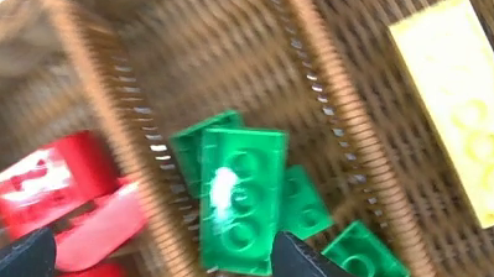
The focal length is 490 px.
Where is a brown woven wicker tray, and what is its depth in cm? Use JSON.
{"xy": [249, 1], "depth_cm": 23.4}
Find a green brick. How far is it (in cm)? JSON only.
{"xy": [305, 214], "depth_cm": 22.1}
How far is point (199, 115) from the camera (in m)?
0.25
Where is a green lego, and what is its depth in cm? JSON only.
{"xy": [240, 158], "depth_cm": 21.2}
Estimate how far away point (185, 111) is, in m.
0.25
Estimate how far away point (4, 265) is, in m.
0.11
